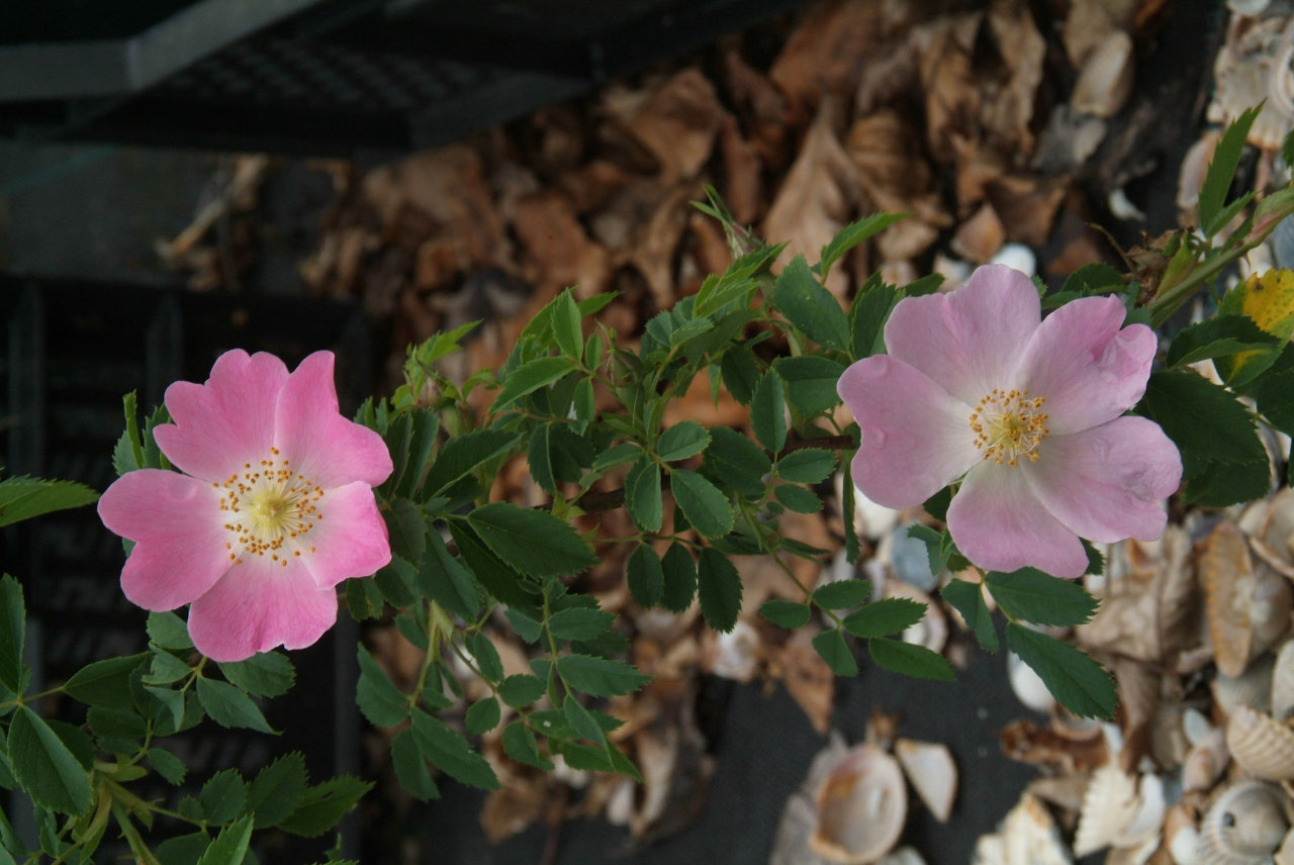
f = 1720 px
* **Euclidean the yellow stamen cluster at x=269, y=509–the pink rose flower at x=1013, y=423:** 11 centimetres.
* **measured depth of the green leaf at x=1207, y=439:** 24 centimetres.
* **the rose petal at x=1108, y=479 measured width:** 2 centimetres.
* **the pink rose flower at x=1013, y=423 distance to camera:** 24 centimetres.
